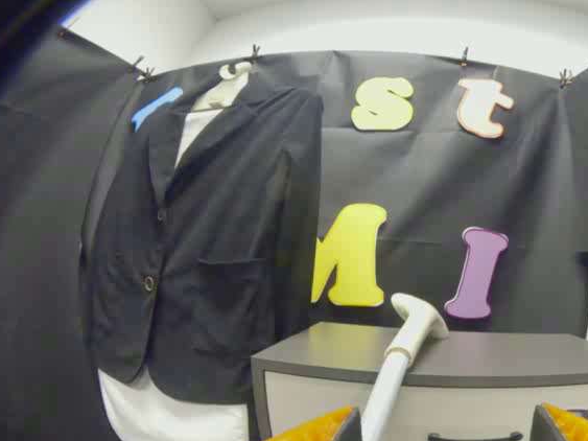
Is pixel <410, 346> farther from the camera than the white garment steamer wand, or is it the other way around?
Pixel <410, 346>.
Could you estimate how far the grey cabinet seen at <504, 358> is from the camera?
Approximately 34.1 centimetres.
From the camera, how far is pixel <481, 339>?
Approximately 49.7 centimetres.
Where along the depth axis is the dark handle, counting from the camera?
Approximately 25.9 centimetres.
